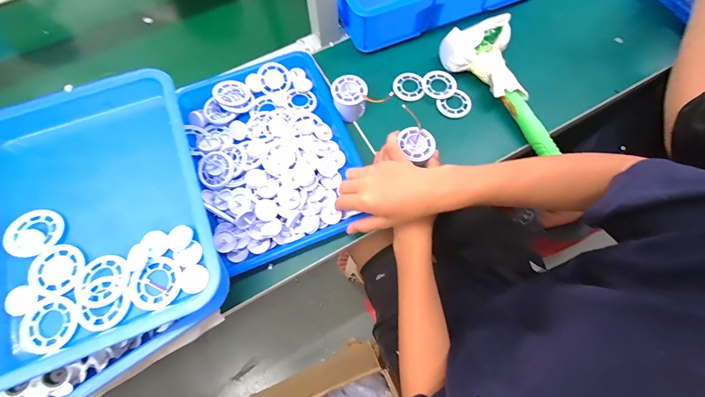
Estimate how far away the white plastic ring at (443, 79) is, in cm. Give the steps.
Opposite edges: (422, 84), (457, 84)
Real size ≈ 6.1 cm
Size in pixels = 457 - 422 = 35 px
Focal length ≈ 300 px
Depth = focal length · real size / size in pixels = 300 · 6.1 / 35 = 52.3 cm
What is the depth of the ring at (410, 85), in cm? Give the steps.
Opposite edges: (392, 87), (423, 87)
Real size ≈ 5.5 cm
Size in pixels = 423 - 392 = 31 px
Depth = focal length · real size / size in pixels = 300 · 5.5 / 31 = 53.2 cm
